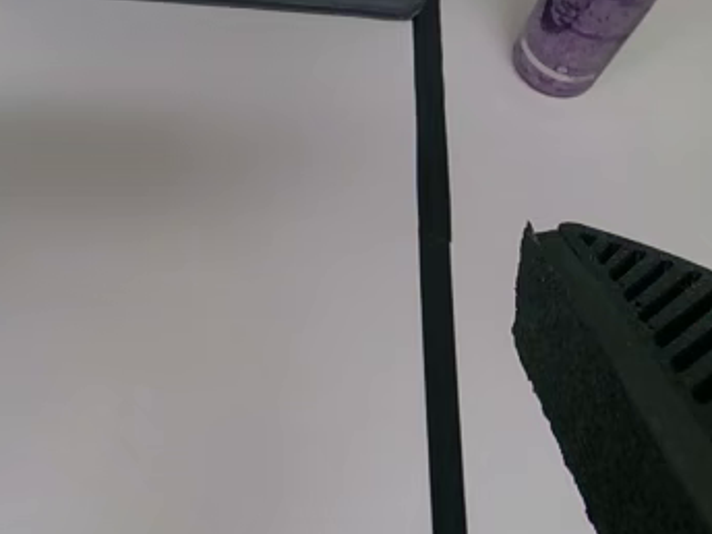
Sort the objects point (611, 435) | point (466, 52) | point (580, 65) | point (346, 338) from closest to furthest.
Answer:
point (611, 435)
point (346, 338)
point (580, 65)
point (466, 52)

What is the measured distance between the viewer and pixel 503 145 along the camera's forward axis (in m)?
0.508

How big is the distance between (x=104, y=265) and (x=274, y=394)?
11.8 cm

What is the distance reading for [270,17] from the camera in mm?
519

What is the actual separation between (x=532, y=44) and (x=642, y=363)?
0.450 meters

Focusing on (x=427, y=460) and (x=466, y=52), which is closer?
(x=427, y=460)

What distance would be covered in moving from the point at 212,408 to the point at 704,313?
0.359 metres

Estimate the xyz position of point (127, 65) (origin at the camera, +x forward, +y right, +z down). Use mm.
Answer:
(492, -143, -126)

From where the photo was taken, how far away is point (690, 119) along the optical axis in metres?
0.534

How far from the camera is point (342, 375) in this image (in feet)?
1.456

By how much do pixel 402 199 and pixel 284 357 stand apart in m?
0.118

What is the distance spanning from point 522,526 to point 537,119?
0.243m

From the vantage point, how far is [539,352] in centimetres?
10.9

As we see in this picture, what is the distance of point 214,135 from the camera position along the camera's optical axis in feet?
1.585

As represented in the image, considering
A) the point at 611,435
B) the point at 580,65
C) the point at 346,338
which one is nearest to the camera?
the point at 611,435

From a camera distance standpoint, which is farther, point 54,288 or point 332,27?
point 332,27

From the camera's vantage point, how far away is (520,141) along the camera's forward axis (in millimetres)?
511

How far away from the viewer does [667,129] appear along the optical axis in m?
0.529

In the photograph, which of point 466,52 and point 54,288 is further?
point 466,52

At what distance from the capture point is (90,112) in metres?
0.478

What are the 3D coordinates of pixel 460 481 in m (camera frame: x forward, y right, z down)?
(0.434, 0.053, 0.109)

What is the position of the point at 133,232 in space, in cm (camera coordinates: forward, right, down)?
(45.5, -12.7, -1.9)

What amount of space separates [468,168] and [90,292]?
0.234m
